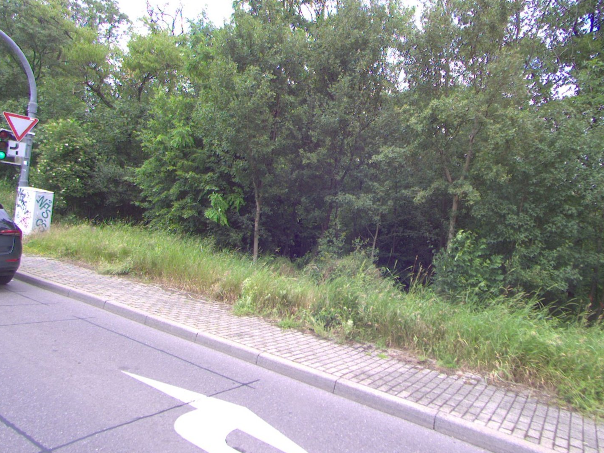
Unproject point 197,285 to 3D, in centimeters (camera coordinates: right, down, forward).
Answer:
(-188, 102, 769)

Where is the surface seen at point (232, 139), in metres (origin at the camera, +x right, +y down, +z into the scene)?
(-1.94, -2.35, 11.95)

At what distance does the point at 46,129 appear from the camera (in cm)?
1759

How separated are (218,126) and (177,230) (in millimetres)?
3828

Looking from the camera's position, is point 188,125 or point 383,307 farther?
point 188,125

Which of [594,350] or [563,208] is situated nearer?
[594,350]

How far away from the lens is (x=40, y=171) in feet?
54.6

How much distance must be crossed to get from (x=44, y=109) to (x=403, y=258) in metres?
16.0

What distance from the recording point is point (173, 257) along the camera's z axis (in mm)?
8266

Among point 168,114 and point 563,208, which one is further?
point 168,114

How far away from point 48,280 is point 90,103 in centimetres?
1755

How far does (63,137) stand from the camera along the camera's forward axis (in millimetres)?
16878

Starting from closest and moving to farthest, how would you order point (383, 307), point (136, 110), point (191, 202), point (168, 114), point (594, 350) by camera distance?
1. point (594, 350)
2. point (383, 307)
3. point (191, 202)
4. point (168, 114)
5. point (136, 110)

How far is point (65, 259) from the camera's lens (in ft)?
32.6

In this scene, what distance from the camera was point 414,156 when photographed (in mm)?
9992

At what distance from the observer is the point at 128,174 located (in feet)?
57.9

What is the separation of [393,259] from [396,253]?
45 cm

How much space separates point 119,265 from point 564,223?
928 cm

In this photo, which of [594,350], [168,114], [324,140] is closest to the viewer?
[594,350]

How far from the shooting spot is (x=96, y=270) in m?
8.83

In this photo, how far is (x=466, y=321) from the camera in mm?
4912

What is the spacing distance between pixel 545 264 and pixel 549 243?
3.12 feet

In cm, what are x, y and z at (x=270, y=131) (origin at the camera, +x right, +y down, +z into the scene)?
(-86, -252, 1173)
